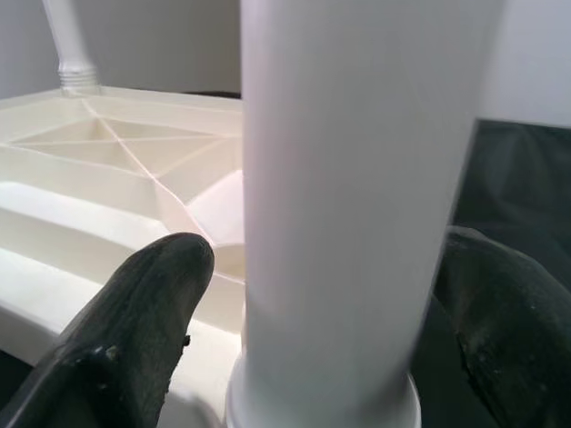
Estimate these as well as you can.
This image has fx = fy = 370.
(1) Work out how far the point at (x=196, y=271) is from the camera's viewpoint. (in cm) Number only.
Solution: 8.8
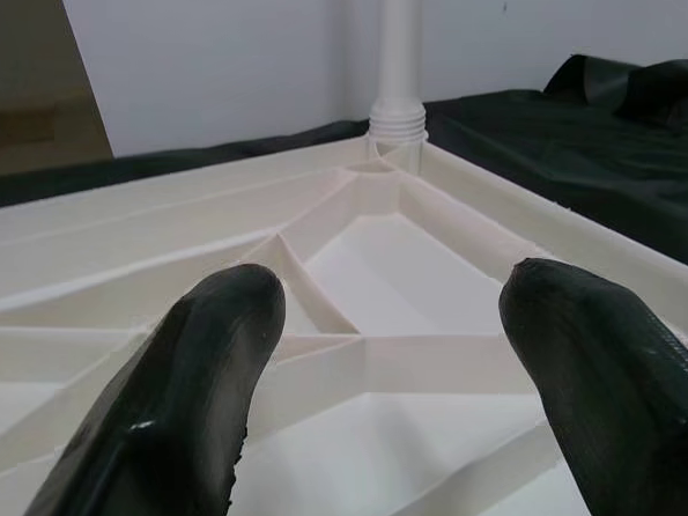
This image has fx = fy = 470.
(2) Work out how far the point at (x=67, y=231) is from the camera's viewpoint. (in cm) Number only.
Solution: 27.6
